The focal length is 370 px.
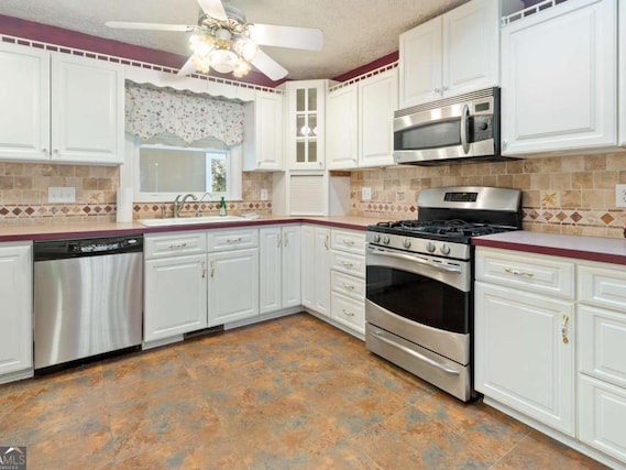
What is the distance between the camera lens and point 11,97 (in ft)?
7.66

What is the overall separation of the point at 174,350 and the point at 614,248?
2.67m

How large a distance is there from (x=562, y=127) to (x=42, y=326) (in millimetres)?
3141

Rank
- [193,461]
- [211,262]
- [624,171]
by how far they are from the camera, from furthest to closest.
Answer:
[211,262], [624,171], [193,461]

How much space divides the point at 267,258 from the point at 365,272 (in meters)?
0.93

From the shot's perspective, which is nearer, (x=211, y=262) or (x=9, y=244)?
(x=9, y=244)

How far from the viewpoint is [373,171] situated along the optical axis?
3.51m

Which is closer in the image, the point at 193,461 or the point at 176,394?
the point at 193,461

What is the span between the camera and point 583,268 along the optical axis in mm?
1573

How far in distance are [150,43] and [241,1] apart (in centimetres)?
111

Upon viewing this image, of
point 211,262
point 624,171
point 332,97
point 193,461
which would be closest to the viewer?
point 193,461

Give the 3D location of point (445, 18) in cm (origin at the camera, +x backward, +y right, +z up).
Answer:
(-240, 84, 139)

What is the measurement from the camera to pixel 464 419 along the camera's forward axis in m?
1.89

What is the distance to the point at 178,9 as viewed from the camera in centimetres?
247

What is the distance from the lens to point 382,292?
250 cm

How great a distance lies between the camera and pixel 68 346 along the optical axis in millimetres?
2337

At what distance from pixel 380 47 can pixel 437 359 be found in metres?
2.49

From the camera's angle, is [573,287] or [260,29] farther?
[260,29]

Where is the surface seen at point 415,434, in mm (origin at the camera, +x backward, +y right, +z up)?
(-1771, 484, -942)

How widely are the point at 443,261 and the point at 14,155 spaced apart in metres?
2.72

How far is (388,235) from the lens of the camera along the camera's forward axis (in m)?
2.40

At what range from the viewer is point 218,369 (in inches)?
95.2

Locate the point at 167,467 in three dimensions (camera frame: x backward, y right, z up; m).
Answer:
(-1.54, -0.60, -0.96)
